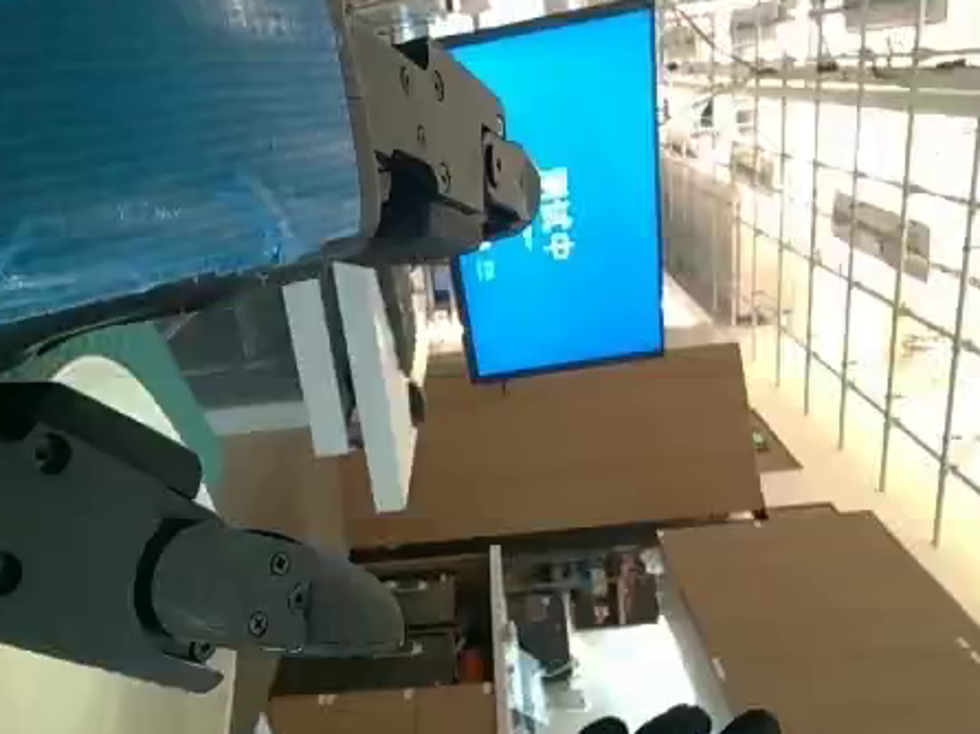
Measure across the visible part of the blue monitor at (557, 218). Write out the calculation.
Actual size: about 56.8 cm
Opposite edges: (550, 17), (563, 367)
Size in pixels = sqrt((563 - 550)^2 + (367 - 17)^2) = 350 px
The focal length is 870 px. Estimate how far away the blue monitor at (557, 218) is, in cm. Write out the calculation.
Distance from the camera = focal length * actual size / size in pixels = 870 * 56.8 / 350 = 141.2 cm
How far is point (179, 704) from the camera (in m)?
0.45
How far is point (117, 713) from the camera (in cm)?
43.3
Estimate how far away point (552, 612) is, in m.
3.42
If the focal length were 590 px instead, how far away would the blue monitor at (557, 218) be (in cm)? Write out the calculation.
Distance from the camera = focal length * actual size / size in pixels = 590 * 56.8 / 350 = 95.7 cm
